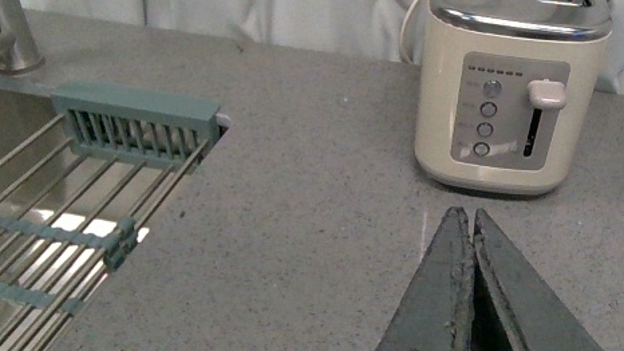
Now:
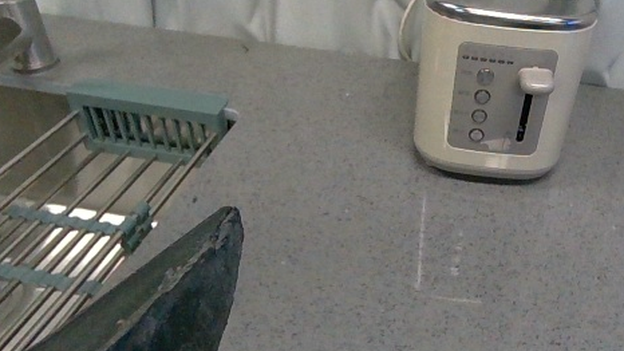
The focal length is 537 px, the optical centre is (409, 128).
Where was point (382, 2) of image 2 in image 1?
[383, 1]
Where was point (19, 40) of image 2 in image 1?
[0, 40]
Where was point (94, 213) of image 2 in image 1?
[82, 219]
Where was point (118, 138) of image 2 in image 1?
[106, 143]
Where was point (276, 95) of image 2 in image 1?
[271, 100]
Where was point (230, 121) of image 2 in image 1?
[223, 127]
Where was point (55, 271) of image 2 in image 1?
[35, 287]
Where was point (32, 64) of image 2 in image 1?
[16, 65]
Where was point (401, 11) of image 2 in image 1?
[402, 11]
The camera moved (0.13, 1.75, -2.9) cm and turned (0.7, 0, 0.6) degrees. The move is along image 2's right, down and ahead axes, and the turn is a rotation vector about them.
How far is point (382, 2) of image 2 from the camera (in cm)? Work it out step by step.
Same point in image 1: (383, 1)
Lens distortion: small
Without the rotation = (383, 1) rotated by (-0.7, 0, -0.6) degrees = (382, 8)
Disparity in y = 8 - 2 = 6 px, too small to triangulate
Estimated depth ~ 74.5 cm
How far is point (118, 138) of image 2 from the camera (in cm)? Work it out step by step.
Same point in image 1: (106, 143)
Lens distortion: small
Without the rotation = (106, 143) rotated by (-0.7, 0, -0.6) degrees = (106, 153)
Disparity in y = 153 - 138 = 15 px
Pixels from centre = 153 - 128 = 25 px
Depth = (focal length * move down - pixels from centre * move ahead) / disparity = (537 * 1.75 - 25 * (-2.9)) / 15 = (939.75 - (-72.5)) / 15 = 1012.25 / 15 = 67.5 cm
